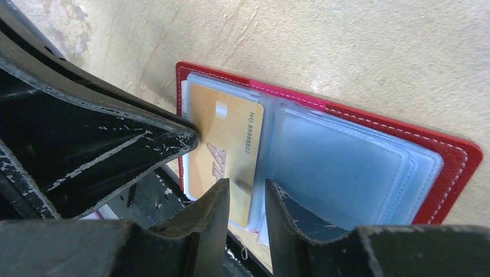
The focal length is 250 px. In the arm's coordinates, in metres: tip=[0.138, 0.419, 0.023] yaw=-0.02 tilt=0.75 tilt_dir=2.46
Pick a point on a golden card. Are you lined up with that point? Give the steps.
Golden card: pixel (227, 115)
Spot straight below the gripper: (250, 183)
Offset right in the picture ≈ -0.016 m
Offset up in the picture ≈ 0.040 m
Picture right, in the arm's axes = (cos(yaw), sin(yaw)) = (cos(-0.02), sin(-0.02)) = (1.000, -0.020)
Picture up, in the arm's axes = (-sin(yaw), cos(yaw)) = (0.020, 1.000)
Move = offset right × picture right + offset up × picture up = -0.016 × (1.000, -0.020) + 0.040 × (0.020, 1.000) = (-0.015, 0.040) m
Goal = tip + move = (0.138, 0.419) + (-0.015, 0.040) = (0.123, 0.459) m
Length of the move = √((-0.015)² + 0.040²) = 0.043 m
Lined up (within 0.02 m)? 0.043 ≥ 0.02, so no
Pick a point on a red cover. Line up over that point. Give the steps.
Red cover: pixel (461, 153)
Spot straight below the gripper: (250, 183)
Offset right in the picture ≈ 0.091 m
Offset up in the picture ≈ 0.042 m
Picture right, in the arm's axes = (cos(yaw), sin(yaw)) = (cos(-0.02), sin(-0.02)) = (1.000, -0.020)
Picture up, in the arm's axes = (-sin(yaw), cos(yaw)) = (0.020, 1.000)
Move = offset right × picture right + offset up × picture up = 0.091 × (1.000, -0.020) + 0.042 × (0.020, 1.000) = (0.092, 0.040) m
Goal = tip + move = (0.138, 0.419) + (0.092, 0.040) = (0.230, 0.459) m
Length of the move = √(0.092² + 0.040²) = 0.100 m
Already lined up (within 0.02 m)? 0.100 ≥ 0.02, so no
